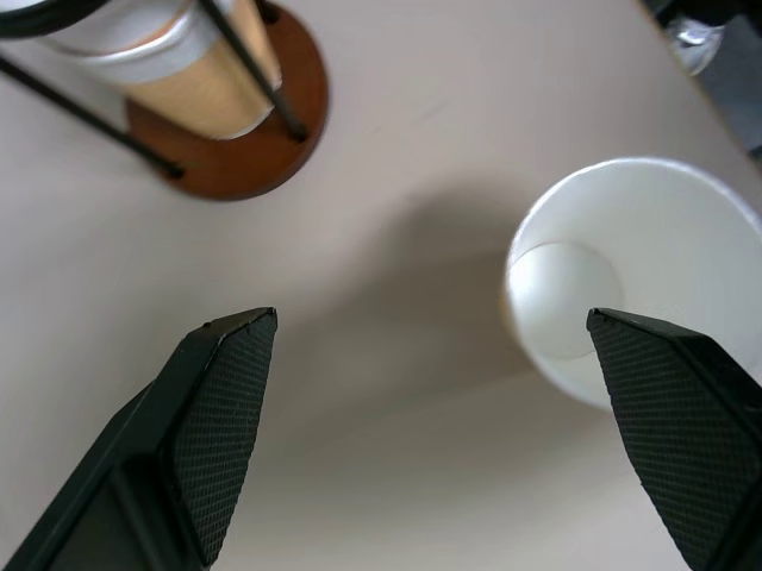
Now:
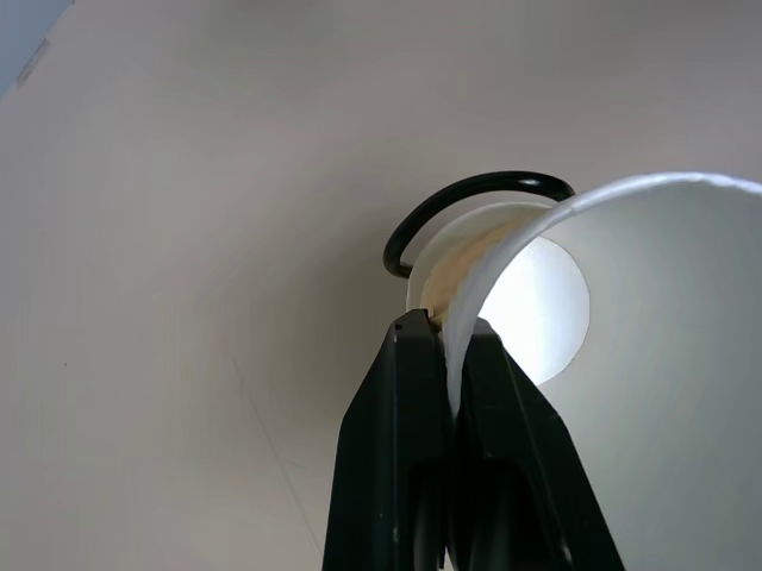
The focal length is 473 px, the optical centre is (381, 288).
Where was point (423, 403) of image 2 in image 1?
on the gripper
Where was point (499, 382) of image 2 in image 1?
on the gripper
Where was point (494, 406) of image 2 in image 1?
on the gripper
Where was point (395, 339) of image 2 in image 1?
on the gripper
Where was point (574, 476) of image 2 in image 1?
on the gripper
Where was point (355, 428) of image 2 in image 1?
on the gripper
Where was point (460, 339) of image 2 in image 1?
moved
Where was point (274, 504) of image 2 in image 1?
out of view
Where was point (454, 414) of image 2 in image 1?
on the gripper
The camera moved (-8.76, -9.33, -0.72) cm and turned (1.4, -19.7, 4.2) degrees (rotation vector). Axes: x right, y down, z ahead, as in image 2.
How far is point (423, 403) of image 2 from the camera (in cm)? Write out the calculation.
Match in image 1: it moves with the camera, so can't triangulate
Depth by eye ≈ 6.3 cm
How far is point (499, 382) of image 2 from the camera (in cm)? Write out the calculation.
Match in image 1: it moves with the camera, so can't triangulate
Depth by eye ≈ 6.7 cm
